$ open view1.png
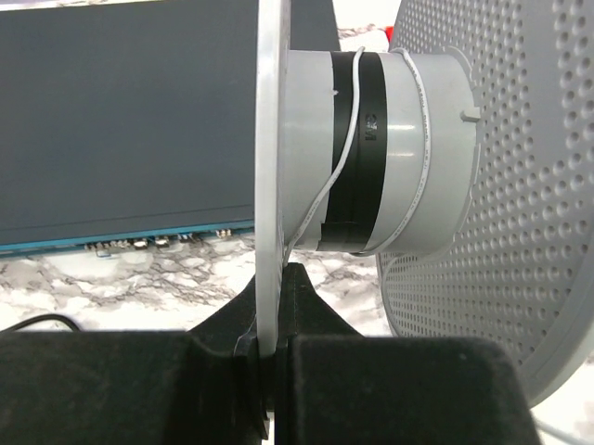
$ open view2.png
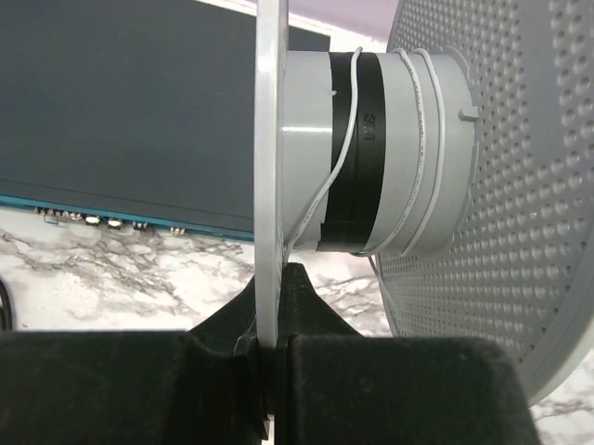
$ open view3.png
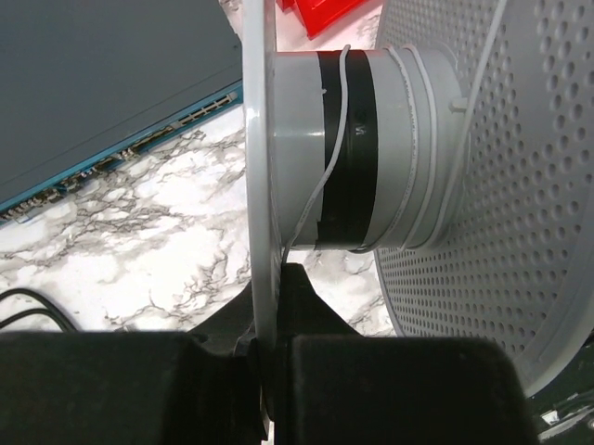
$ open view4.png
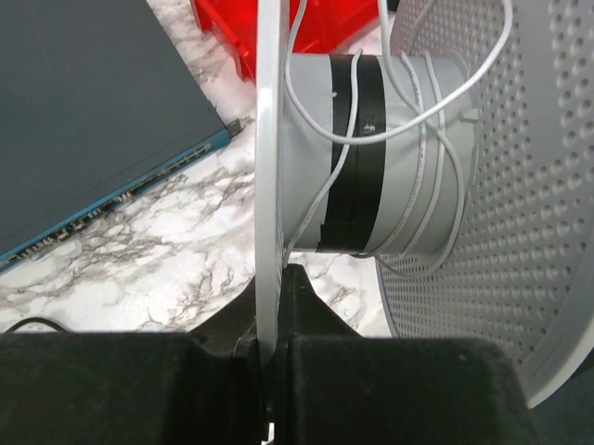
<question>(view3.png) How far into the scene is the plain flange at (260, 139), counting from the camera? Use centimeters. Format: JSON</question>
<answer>{"estimate_cm": 6.4}</answer>
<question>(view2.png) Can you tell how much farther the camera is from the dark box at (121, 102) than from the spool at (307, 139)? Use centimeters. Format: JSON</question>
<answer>{"estimate_cm": 28.8}</answer>
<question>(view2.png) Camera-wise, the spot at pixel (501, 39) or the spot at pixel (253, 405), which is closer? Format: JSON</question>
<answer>{"estimate": "spot at pixel (253, 405)"}</answer>
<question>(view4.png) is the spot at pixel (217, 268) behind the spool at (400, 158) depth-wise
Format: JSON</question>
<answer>{"estimate": true}</answer>
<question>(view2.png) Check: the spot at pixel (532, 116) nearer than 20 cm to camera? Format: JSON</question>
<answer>{"estimate": true}</answer>
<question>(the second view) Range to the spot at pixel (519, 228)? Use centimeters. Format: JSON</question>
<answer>{"estimate_cm": 9.4}</answer>
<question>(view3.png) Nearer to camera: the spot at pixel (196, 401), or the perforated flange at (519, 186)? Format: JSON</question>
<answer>{"estimate": "spot at pixel (196, 401)"}</answer>
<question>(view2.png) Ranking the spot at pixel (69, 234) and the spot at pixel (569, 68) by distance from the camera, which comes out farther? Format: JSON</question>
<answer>{"estimate": "spot at pixel (69, 234)"}</answer>
